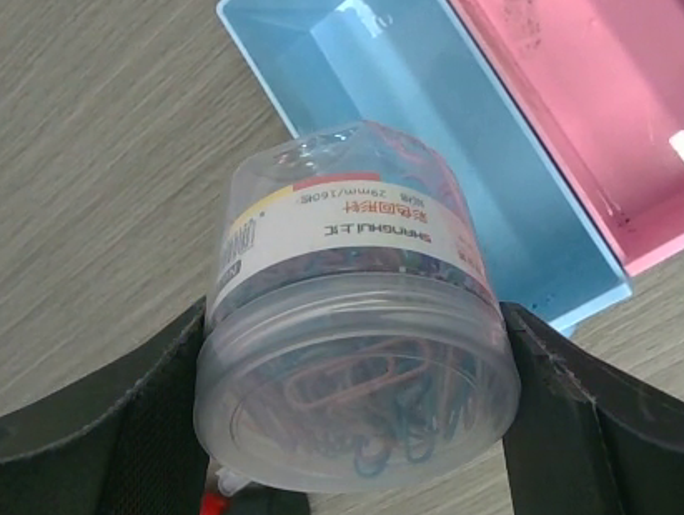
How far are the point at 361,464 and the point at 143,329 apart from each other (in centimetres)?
27.7

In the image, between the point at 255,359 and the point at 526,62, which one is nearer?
the point at 255,359

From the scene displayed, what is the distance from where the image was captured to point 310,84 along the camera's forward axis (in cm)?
27.4

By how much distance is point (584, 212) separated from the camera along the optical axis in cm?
20.6

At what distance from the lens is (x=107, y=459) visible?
0.080 metres

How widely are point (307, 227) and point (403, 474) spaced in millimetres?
50

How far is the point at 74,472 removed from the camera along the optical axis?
71 millimetres

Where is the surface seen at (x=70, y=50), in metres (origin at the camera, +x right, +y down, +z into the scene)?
(-0.149, -0.114, 0.363)

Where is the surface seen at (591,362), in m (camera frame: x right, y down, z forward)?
(0.039, 0.016, 0.100)

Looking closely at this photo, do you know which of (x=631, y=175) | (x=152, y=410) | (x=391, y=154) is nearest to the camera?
(x=152, y=410)

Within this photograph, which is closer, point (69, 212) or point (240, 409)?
point (240, 409)

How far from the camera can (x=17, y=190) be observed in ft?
1.288

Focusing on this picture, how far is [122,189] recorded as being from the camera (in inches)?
14.32

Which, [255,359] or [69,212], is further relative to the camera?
[69,212]

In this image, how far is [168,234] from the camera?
357 millimetres

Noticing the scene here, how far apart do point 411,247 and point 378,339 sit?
0.058 feet

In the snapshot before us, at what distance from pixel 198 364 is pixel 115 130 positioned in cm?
27.5

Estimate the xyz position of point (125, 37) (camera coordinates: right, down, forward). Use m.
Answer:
(-0.115, -0.117, 0.348)

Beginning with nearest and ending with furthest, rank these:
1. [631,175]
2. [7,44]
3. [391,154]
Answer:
[391,154]
[631,175]
[7,44]

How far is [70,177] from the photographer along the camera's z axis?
0.376m

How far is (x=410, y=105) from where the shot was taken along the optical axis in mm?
294

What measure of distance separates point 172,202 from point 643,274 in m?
0.236

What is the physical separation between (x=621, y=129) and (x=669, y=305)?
7.7cm
